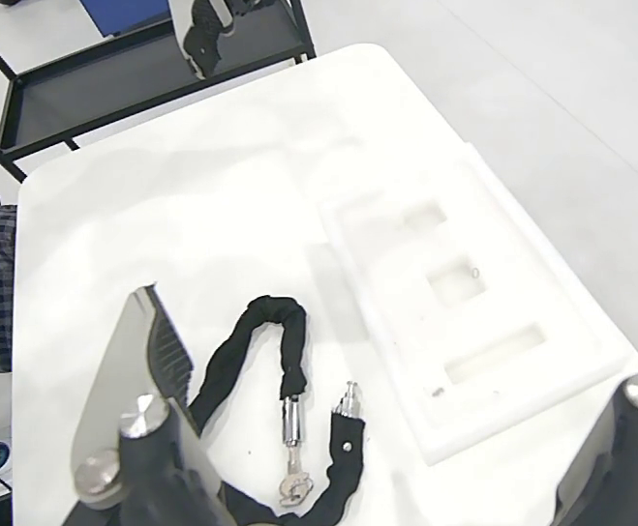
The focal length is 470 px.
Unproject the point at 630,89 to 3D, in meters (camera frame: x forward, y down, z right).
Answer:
(1.345, -0.587, 1.019)

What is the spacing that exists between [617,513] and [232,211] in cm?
59.4

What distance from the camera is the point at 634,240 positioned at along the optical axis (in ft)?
3.528

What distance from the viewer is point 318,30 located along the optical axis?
195.1cm

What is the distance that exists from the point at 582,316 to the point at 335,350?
24.7cm

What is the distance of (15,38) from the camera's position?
2.430 metres

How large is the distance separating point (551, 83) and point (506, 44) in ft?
0.906

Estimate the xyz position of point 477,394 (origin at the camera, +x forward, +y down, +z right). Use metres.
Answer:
(0.385, 0.115, 0.134)

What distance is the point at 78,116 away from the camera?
3.970ft

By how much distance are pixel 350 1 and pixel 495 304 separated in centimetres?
198.2

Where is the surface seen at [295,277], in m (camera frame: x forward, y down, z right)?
(0.545, 0.015, -0.028)

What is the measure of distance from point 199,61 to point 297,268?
314 mm

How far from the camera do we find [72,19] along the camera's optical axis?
2.398 m

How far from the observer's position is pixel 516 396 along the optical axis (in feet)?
1.226

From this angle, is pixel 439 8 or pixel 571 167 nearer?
pixel 571 167

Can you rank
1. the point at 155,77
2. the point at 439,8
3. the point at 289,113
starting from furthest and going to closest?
the point at 439,8
the point at 155,77
the point at 289,113

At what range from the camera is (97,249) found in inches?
25.35

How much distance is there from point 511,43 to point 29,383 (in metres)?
1.749

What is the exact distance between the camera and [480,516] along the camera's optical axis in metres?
0.364

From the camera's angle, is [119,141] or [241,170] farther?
[119,141]

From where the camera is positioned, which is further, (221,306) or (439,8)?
(439,8)

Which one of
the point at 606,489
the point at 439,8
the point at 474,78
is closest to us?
the point at 606,489

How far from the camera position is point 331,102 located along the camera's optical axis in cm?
69.5
